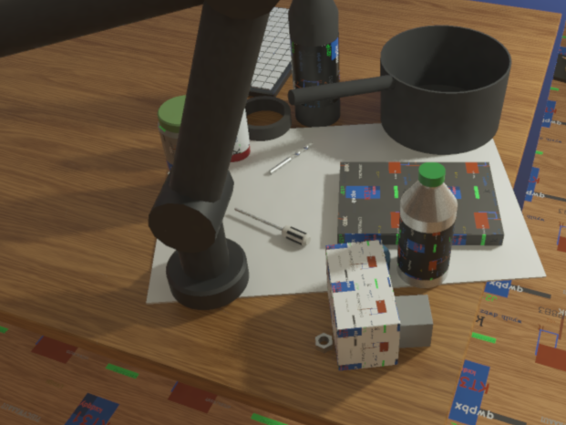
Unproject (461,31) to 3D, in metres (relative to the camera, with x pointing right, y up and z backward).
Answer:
(0.292, 0.296, -1.096)

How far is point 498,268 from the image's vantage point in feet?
2.841

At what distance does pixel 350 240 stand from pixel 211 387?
26.6 cm

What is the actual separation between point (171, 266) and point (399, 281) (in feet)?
0.945

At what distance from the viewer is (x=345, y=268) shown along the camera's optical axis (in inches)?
30.86

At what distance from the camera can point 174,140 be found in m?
0.902

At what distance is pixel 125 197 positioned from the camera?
1.026 meters

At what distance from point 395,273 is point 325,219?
5.37 inches

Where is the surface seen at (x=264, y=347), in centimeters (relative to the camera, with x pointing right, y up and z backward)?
(-2.1, -16.0, -81.0)

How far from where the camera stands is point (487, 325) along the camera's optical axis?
5.569 ft

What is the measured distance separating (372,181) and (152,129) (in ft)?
1.289

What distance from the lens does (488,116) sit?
1.009 meters

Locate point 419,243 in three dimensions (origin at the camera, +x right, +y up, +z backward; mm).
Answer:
(162, -37, -800)

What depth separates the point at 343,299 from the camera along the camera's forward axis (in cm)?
75.1

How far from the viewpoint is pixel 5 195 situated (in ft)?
3.441

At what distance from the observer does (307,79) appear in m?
1.058

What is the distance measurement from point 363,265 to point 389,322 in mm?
86

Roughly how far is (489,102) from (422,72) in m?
0.196
